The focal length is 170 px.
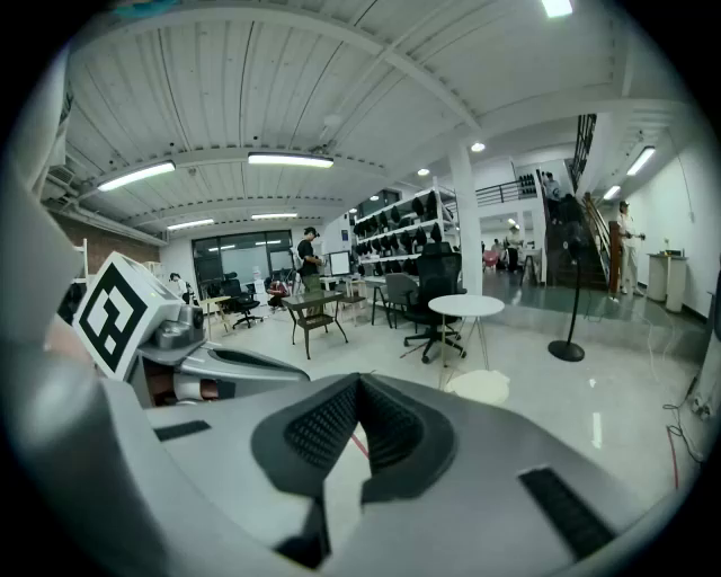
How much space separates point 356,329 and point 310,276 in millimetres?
1093

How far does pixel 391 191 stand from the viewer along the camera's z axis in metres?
7.312

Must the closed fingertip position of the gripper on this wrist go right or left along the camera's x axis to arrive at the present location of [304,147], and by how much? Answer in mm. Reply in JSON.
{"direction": "left", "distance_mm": 914}

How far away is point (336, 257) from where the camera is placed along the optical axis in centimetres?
307.7

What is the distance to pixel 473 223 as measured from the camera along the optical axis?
202.7 cm

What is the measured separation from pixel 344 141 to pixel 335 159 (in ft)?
1.368

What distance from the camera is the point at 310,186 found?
338.7 cm

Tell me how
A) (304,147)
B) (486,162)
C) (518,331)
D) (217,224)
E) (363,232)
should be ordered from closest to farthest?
(518,331)
(304,147)
(363,232)
(217,224)
(486,162)

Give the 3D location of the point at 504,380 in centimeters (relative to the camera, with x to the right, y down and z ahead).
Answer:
(65.6, 43.0, 61.8)

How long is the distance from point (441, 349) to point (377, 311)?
5.484ft

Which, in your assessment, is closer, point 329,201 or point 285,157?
point 285,157

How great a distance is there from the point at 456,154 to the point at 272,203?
13.098 ft

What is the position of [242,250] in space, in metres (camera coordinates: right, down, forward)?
(-3.841, -1.223, 4.578)

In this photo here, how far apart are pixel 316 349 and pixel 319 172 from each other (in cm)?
317.2

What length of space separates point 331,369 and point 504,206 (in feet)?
27.000

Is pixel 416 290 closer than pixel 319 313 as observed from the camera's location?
Yes

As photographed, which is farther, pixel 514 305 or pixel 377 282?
pixel 377 282

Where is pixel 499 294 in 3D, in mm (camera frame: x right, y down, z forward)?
(2198, 79, 2377)

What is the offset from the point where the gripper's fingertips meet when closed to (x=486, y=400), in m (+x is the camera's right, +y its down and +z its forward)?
(0.504, 0.405, 0.435)

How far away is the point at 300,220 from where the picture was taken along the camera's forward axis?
17.287 feet

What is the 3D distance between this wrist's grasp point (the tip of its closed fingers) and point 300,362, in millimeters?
1913

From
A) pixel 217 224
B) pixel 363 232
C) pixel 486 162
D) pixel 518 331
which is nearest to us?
pixel 518 331

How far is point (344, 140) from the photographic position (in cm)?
205.5

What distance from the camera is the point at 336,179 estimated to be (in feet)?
10.731

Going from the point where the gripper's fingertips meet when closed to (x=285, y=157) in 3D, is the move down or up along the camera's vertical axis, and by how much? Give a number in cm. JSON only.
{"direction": "up", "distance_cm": 174.7}

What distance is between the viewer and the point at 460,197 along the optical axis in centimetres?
205.2

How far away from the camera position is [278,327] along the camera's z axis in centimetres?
283.2
